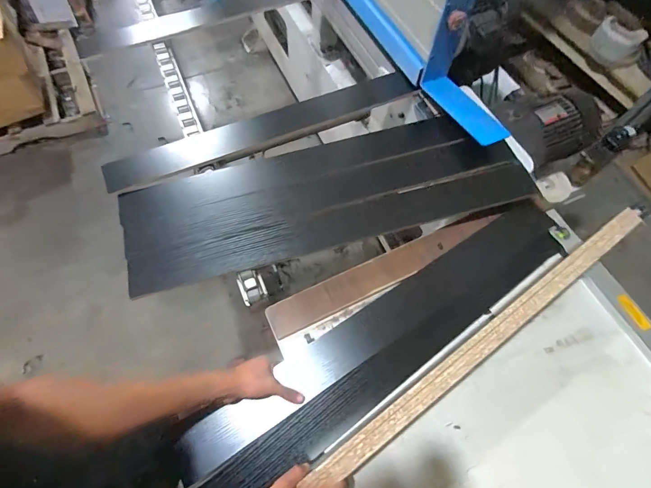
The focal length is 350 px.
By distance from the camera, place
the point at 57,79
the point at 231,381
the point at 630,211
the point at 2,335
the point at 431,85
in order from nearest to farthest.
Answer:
the point at 231,381, the point at 630,211, the point at 431,85, the point at 2,335, the point at 57,79

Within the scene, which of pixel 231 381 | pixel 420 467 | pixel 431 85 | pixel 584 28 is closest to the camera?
pixel 231 381

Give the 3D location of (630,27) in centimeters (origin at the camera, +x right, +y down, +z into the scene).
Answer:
(140.0, -99.5, 161.3)

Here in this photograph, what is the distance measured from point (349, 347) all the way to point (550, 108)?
0.89m

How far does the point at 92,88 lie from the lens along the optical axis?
202.2 cm

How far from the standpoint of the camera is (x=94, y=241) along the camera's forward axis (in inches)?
68.49

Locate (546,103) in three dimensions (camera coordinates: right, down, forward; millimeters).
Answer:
(637, -407, 1015)

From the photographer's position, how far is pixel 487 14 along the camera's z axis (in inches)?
33.85

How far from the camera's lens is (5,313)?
5.168 feet

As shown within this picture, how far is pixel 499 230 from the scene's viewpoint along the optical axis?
77.9 cm

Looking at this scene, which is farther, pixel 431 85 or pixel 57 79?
pixel 57 79

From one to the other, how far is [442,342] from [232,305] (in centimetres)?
97.8

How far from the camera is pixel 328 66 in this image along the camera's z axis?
4.712 feet

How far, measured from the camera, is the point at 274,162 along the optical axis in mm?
814

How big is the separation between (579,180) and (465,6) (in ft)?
2.55

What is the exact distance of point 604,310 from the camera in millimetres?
740

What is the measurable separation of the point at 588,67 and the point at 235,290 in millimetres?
2153

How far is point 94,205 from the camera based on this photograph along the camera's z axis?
182.0 centimetres

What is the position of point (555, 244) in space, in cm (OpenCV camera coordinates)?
(51.6, 0.2, 79.0)

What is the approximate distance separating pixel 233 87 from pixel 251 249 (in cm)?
176.8

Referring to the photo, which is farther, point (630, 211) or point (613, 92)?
point (613, 92)

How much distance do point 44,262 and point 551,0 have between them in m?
2.84

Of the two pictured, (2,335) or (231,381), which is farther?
(2,335)
